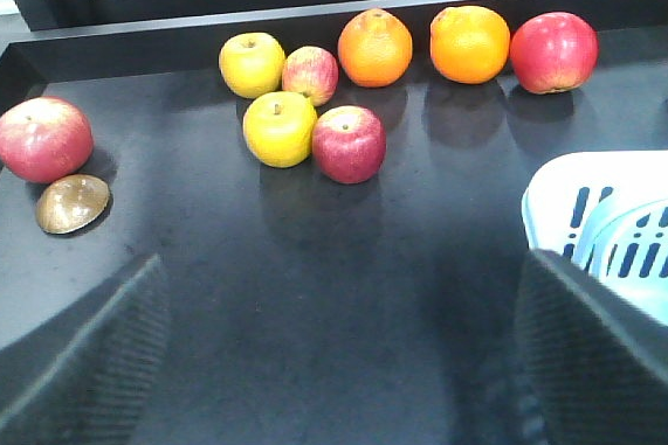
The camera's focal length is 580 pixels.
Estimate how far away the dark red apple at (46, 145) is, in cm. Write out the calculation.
Real size ~ 8.8 cm
Edge pixels: (26, 100), (60, 177)
Apparent size = sqrt((60 - 26)**2 + (177 - 100)**2) = 84 px
Distance = focal length * real size / apparent size = 580 * 8.8 / 84 = 60.8 cm
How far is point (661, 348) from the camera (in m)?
0.080
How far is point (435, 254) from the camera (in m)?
0.541
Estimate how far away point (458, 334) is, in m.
0.483
